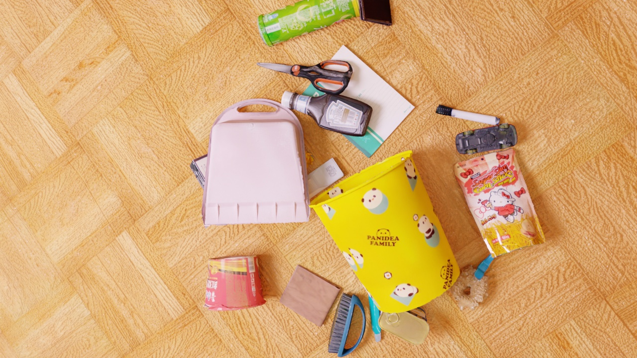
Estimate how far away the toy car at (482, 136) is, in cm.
94.3
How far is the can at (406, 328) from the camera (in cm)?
97.6
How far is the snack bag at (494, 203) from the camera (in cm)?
92.9
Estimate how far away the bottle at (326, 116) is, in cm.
98.9
